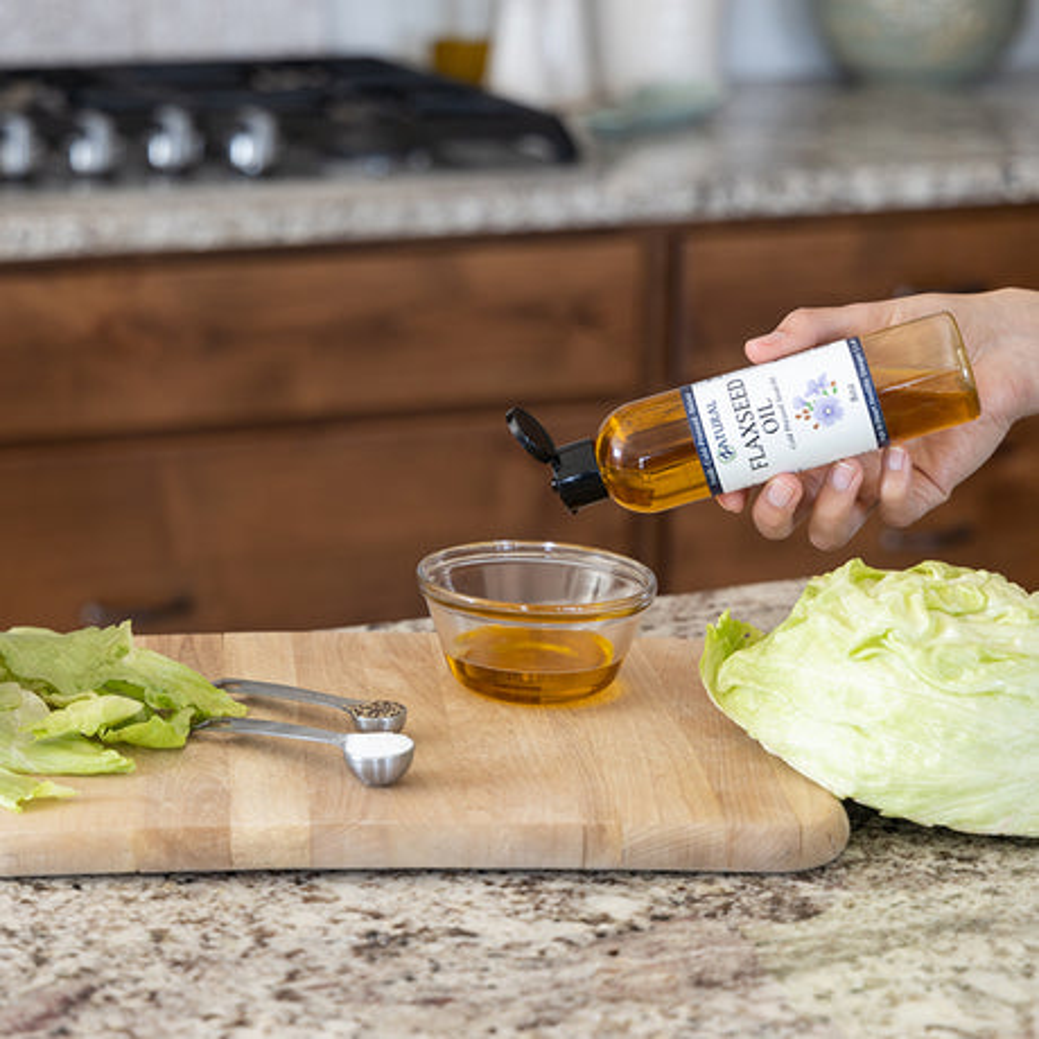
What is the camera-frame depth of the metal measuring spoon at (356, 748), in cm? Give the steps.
Edges: (195, 730), (415, 751)
Actual size across the view: about 8.7 cm
Apparent size = sqrt((415 - 195)^2 + (751 - 730)^2) = 221 px
Focal length: about 3340 px
Depth = focal length * actual size / apparent size = 3340 * 8.7 / 221 = 131.5 cm
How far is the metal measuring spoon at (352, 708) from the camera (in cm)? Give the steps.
Edges: (215, 686), (407, 716)
Actual size across the view: about 8.0 cm
Apparent size = sqrt((407 - 215)^2 + (716 - 686)^2) = 194 px
Depth = focal length * actual size / apparent size = 3340 * 8.0 / 194 = 137.7 cm
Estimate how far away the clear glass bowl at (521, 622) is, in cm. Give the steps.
Edges: (418, 588), (657, 588)
Actual size across the view: about 10.0 cm
Apparent size = 657 - 418 = 239 px
Depth = focal length * actual size / apparent size = 3340 * 10.0 / 239 = 139.7 cm
